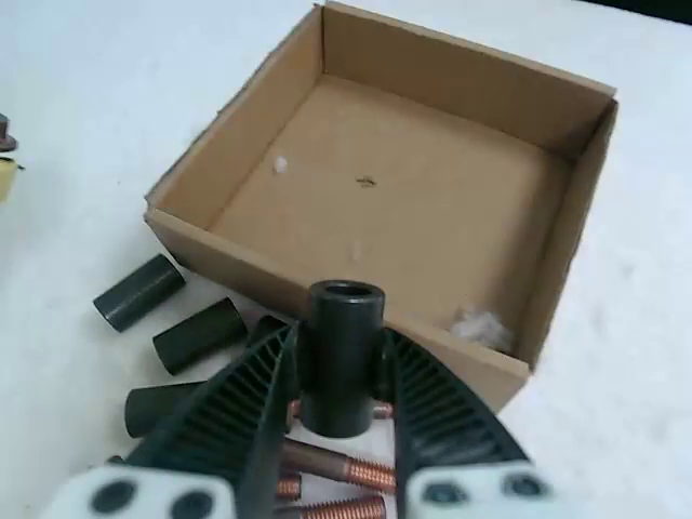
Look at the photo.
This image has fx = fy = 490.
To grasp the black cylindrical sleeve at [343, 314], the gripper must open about 0.8 in.
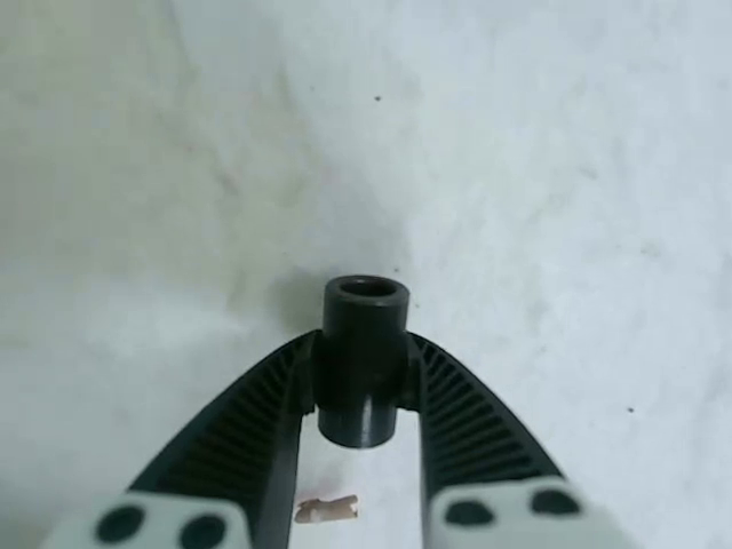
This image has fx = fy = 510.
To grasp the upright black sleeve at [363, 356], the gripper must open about 1.0 in.
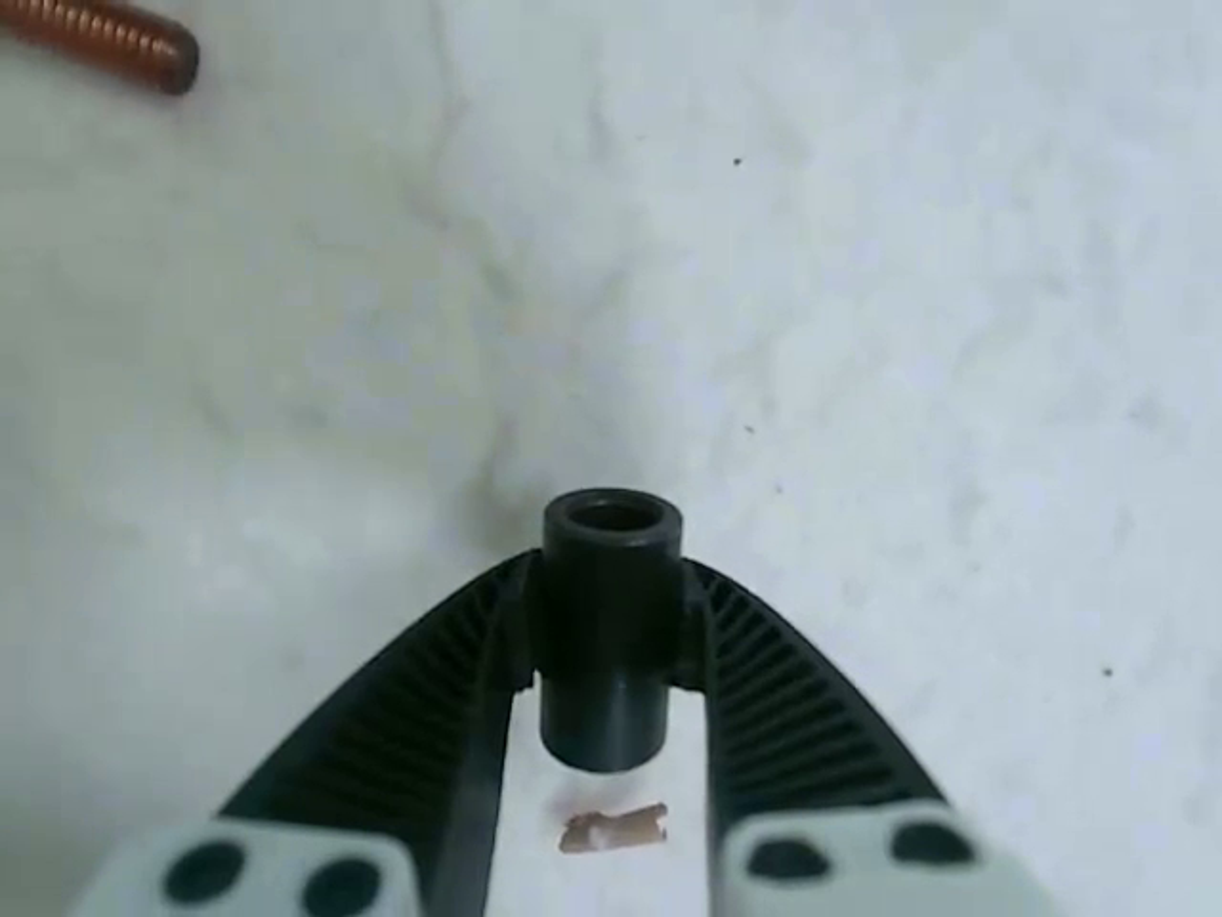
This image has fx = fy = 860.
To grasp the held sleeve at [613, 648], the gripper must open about 0.7 in.
